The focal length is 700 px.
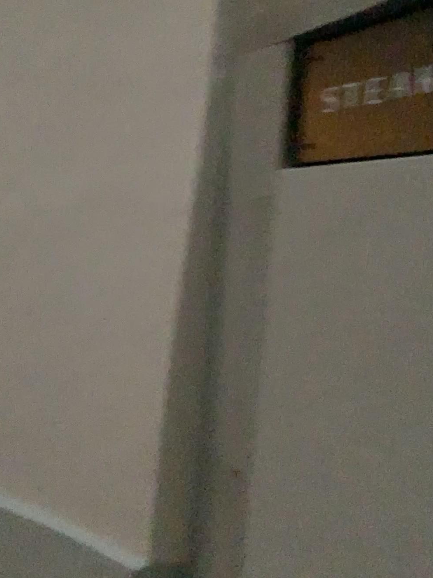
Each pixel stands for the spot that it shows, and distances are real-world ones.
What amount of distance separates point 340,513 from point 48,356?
39.2 inches

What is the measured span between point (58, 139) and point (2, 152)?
0.24 metres

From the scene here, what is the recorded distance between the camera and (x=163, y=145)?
182 cm

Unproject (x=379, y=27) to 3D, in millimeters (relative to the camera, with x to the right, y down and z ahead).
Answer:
(328, -522, 1372)

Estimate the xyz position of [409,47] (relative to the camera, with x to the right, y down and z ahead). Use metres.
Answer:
(0.37, -0.46, 1.30)

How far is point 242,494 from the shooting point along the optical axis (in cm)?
162

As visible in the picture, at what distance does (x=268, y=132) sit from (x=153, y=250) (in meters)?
0.43

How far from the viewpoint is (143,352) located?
1790 millimetres

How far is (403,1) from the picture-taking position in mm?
1266

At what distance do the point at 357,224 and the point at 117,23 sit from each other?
106 cm

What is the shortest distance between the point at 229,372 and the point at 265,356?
15cm

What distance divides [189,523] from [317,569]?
1.54 ft

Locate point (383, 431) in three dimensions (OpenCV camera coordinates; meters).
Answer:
(0.29, 0.25, 1.25)

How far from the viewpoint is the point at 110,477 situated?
183 centimetres

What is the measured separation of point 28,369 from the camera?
205 cm

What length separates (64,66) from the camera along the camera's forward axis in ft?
6.81

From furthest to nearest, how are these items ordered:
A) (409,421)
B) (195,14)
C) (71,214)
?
(71,214) > (195,14) > (409,421)

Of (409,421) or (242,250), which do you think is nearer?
(409,421)

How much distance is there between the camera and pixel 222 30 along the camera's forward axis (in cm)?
173

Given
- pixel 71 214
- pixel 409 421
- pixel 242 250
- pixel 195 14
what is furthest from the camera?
pixel 71 214

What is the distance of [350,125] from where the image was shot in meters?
1.41
